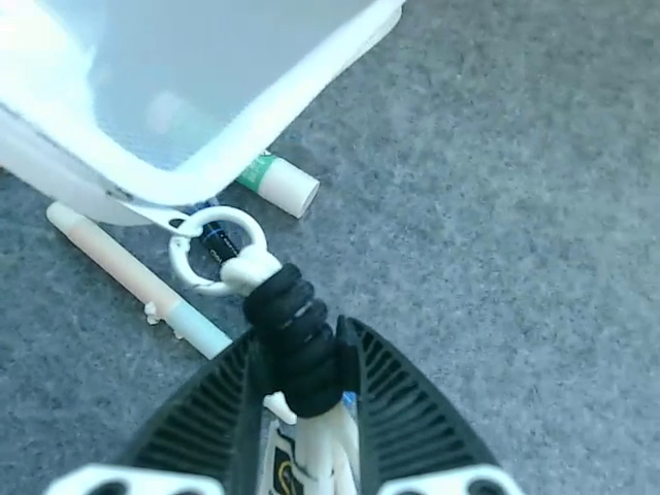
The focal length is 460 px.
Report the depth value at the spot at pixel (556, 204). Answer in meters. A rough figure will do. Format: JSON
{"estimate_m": 0.23}

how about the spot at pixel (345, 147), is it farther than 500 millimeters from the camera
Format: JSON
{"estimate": false}

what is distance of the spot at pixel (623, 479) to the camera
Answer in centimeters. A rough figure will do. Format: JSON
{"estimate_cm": 21}

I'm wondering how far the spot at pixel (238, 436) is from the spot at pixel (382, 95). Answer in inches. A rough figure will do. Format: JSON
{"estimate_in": 7}

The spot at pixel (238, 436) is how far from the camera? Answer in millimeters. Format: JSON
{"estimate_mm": 88}

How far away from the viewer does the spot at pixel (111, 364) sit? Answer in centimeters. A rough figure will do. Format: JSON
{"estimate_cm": 19}

